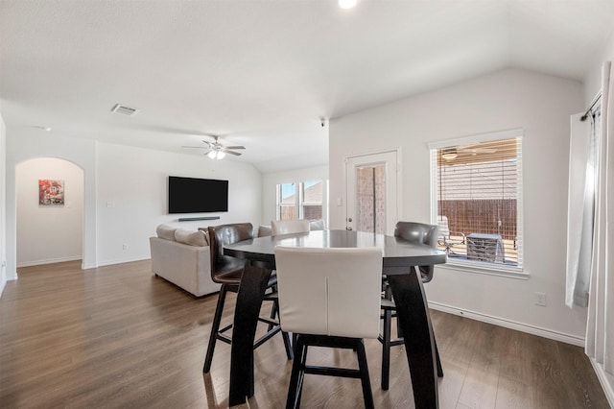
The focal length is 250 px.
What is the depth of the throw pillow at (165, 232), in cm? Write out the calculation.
Edges: (155, 229), (176, 229)
Actual span ≈ 33.9 cm
Span in pixels = 176 − 155 = 21 px
Distance = focal length × actual span / span in pixels = 250 × 33.9 / 21 = 403.6 cm
